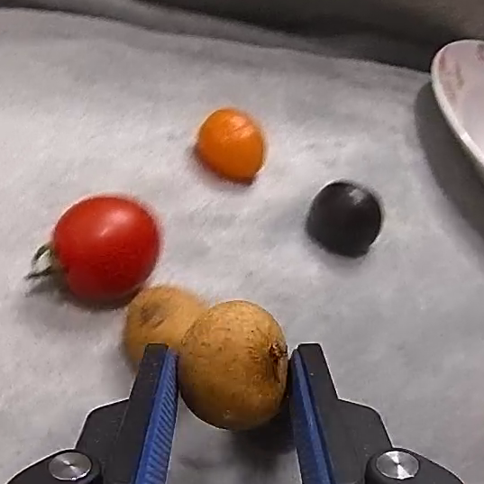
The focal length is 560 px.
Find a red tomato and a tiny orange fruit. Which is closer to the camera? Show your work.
Red tomato: at (105, 246), depth ≈ 15.3 cm
Tiny orange fruit: at (233, 142), depth ≈ 20.8 cm
Comparison: 15.3 < 20.8
Answer: red tomato
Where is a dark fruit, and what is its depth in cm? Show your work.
Position in the image: (344, 216)
Opposite edges: (308, 207), (380, 229)
Size in pixels = √((380 − 308)² + (229 − 207)²) = 75 px
Real size ≈ 2.8 cm
Distance = focal length × real size ÷ size in pixels = 560 × 2.8 ÷ 75 = 20.9 cm
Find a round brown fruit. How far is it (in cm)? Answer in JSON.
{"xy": [233, 374], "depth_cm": 11.3}
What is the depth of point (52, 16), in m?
0.259
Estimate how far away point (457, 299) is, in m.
0.205
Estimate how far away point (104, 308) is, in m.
0.164
